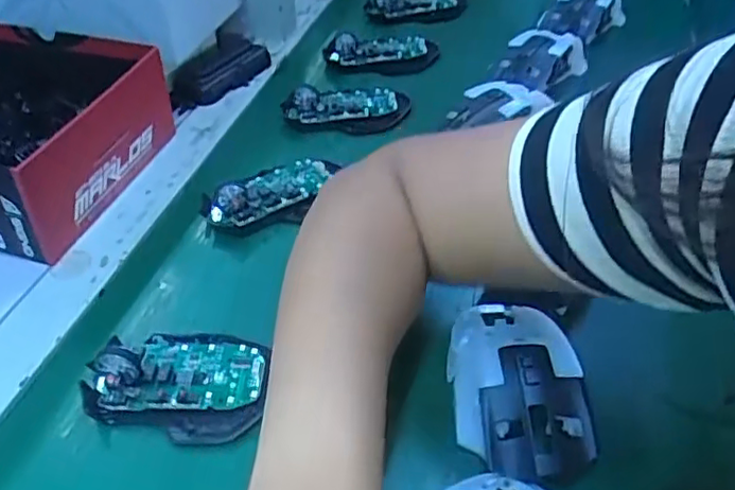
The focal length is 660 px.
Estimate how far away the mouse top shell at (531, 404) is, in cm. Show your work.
Opposite edges: (521, 305), (522, 481)
True size: about 9.4 cm
Size in the image = sqrt((522 - 521)^2 + (481 - 305)^2) = 176 px
Depth = focal length * true size / size in the image = 660 * 9.4 / 176 = 35.2 cm
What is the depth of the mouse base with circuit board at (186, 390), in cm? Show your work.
Opposite edges: (80, 389), (265, 389)
True size: about 11.0 cm
Size in the image = 265 - 80 = 185 px
Depth = focal length * true size / size in the image = 660 * 11.0 / 185 = 39.2 cm
